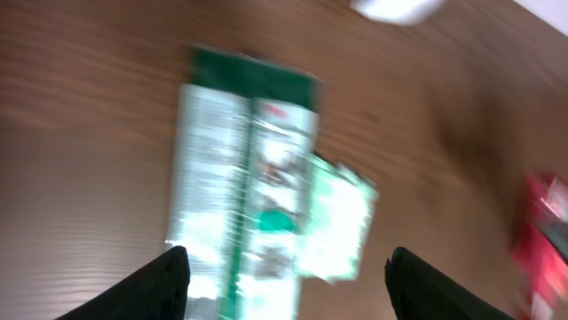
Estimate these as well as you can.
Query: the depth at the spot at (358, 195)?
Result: roughly 33.0 cm
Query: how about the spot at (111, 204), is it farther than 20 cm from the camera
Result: yep
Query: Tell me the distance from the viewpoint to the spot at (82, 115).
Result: roughly 24.1 cm
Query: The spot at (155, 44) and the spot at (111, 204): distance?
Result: roughly 14.9 cm
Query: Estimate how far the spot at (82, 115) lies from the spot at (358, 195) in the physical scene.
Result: roughly 28.0 cm
